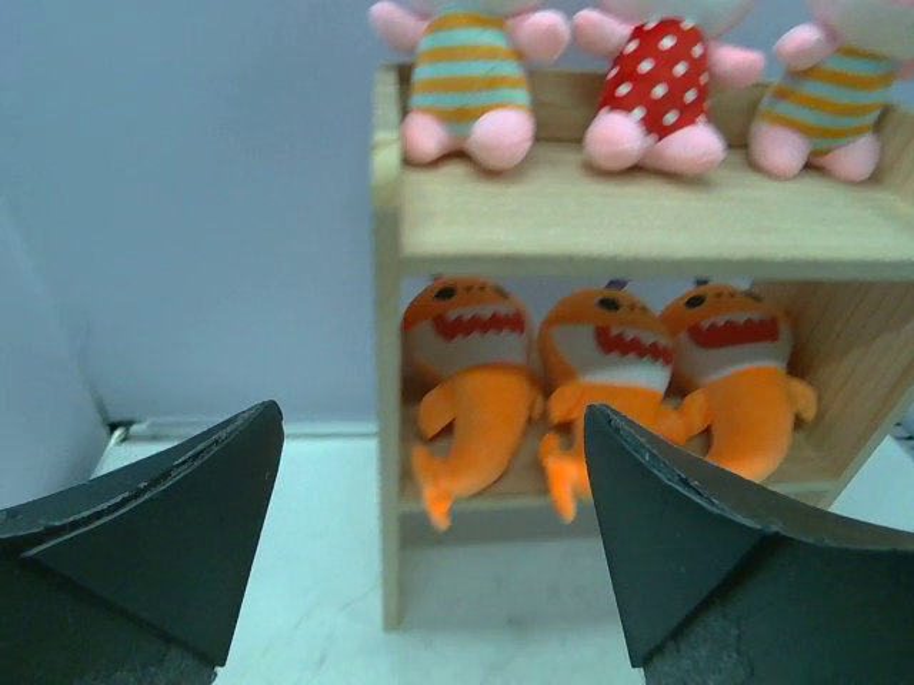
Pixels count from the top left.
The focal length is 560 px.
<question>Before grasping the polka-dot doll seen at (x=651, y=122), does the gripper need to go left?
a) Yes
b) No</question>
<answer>b</answer>
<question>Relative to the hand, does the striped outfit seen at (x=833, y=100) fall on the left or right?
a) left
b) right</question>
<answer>b</answer>
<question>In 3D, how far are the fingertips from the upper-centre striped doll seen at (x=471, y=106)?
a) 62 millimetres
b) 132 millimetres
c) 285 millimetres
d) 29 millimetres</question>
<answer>c</answer>
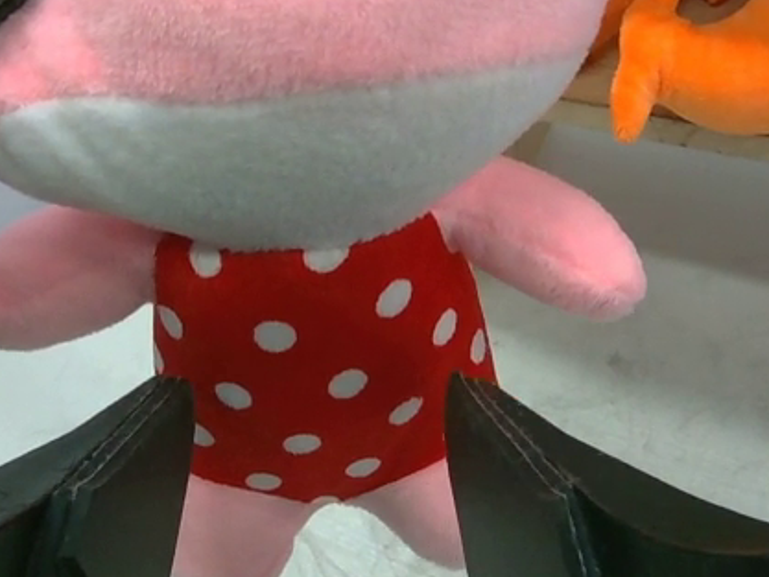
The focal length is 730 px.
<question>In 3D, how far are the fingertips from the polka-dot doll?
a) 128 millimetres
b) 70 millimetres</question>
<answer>b</answer>
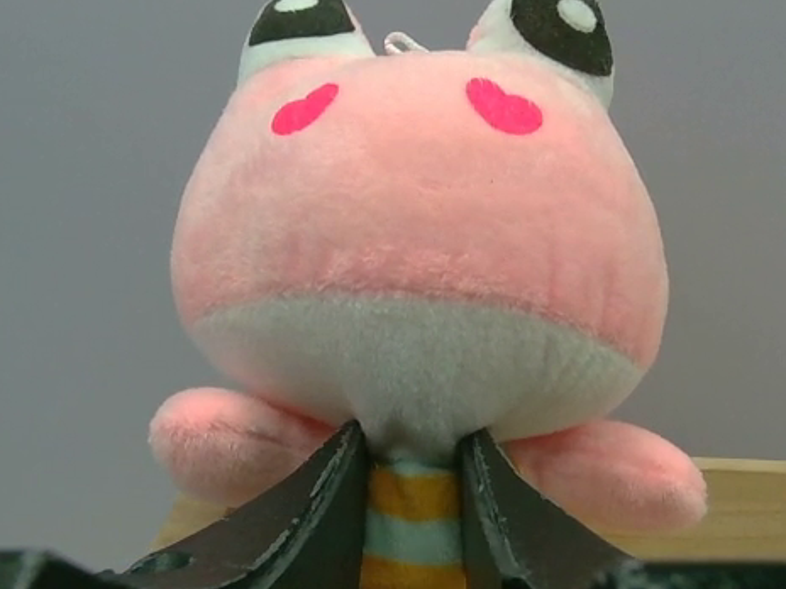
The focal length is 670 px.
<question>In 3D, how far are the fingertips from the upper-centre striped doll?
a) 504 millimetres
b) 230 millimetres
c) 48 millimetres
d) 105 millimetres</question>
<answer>c</answer>
